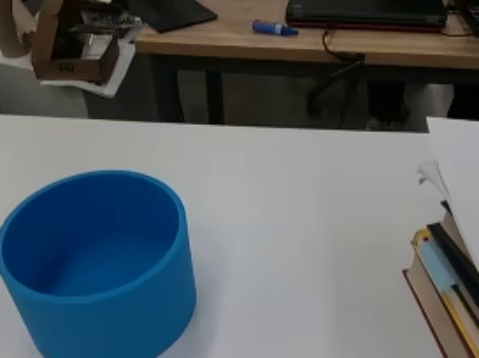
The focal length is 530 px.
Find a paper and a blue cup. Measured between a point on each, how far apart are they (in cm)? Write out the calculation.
Paper: pixel (471, 150), depth ≈ 46.9 cm
Blue cup: pixel (92, 251), depth ≈ 57.0 cm
Difference across the image ≈ 37.1 cm
Depth difference = 57.0 − 46.9 = 10.1 cm
Total distance = √(difference across the image² + depth difference²) = √(37.1² + 10.1²) = 38.5 cm
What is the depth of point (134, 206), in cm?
54.8
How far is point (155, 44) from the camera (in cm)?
124.6
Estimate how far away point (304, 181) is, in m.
0.67
